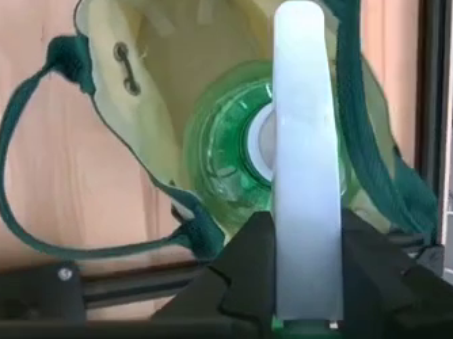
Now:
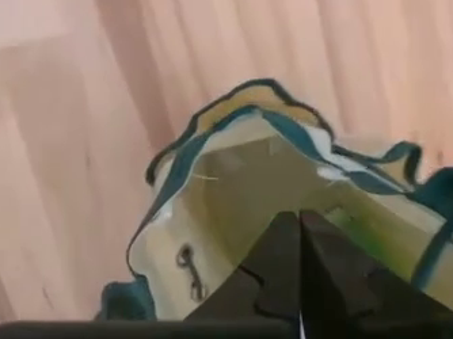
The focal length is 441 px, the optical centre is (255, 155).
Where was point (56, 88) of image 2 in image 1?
out of view
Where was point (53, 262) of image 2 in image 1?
out of view
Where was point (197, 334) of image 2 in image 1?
on the gripper
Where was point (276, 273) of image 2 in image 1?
on the gripper
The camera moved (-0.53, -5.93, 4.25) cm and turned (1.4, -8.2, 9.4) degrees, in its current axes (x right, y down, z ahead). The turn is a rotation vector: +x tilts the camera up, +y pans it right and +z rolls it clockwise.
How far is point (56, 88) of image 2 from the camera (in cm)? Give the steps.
Same point in image 1: out of view, so can't triangulate
Depth by eye ≈ 27.7 cm
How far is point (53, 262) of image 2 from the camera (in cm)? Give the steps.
Same point in image 1: out of view, so can't triangulate
Depth by eye ≈ 29.0 cm
